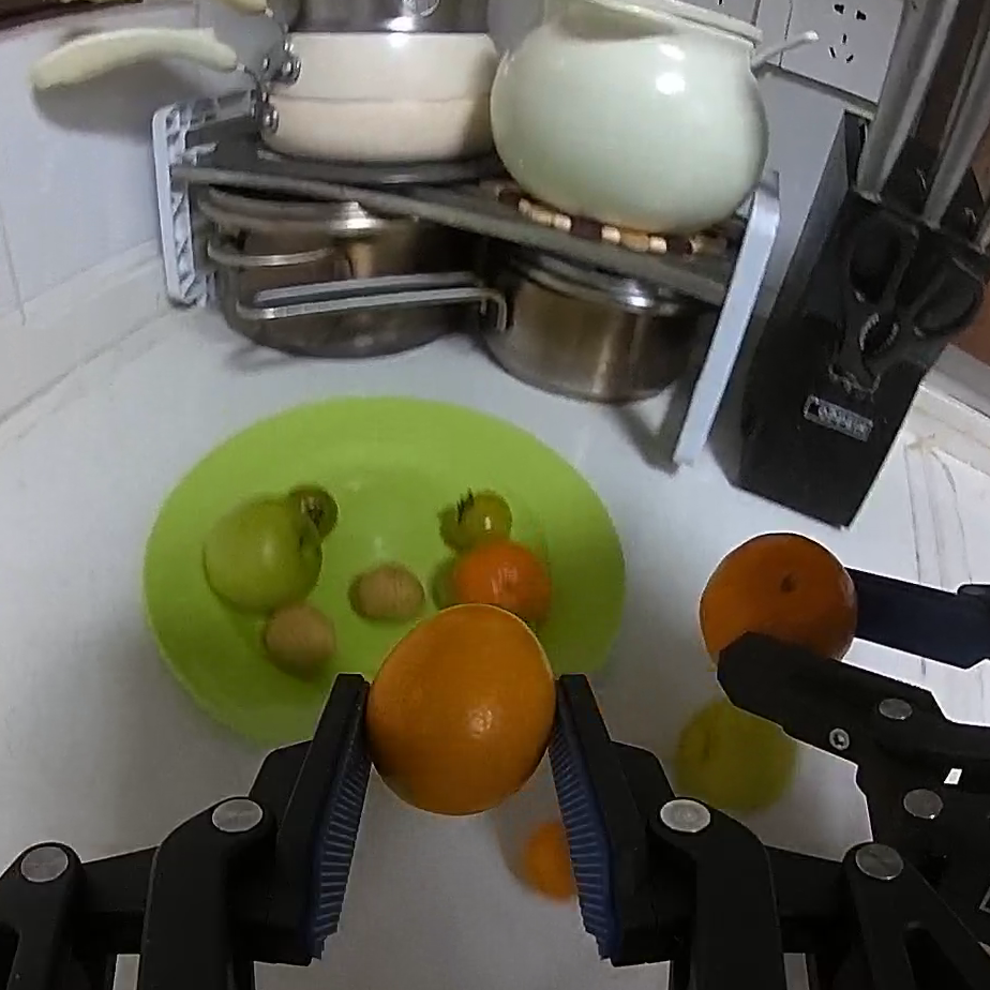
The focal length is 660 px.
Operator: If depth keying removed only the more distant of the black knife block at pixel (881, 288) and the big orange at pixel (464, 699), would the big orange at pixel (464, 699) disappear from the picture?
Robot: no
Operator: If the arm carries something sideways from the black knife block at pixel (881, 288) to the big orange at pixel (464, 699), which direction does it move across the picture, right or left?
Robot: left
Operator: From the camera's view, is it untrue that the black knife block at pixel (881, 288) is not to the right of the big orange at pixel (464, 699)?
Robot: yes
